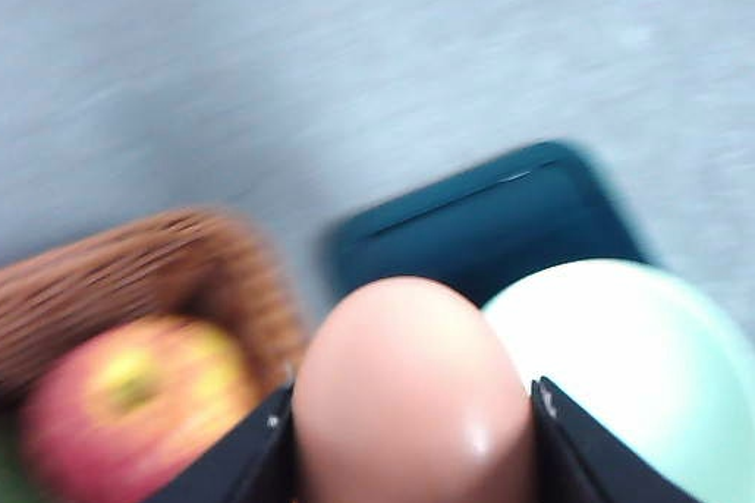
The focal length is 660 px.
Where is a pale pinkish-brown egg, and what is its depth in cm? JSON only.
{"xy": [414, 421], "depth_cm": 10.1}
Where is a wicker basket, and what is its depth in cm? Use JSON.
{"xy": [192, 263], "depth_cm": 27.9}
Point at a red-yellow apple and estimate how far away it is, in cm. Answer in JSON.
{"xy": [131, 406], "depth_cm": 22.6}
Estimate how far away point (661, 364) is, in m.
0.322
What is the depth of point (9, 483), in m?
0.236
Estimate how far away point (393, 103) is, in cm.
38.7
